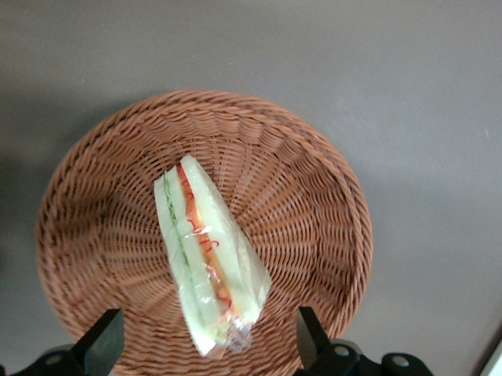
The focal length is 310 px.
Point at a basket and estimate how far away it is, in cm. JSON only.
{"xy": [292, 192], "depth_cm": 29.8}
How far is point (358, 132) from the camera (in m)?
0.30
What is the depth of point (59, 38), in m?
0.27
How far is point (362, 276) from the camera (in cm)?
27.5
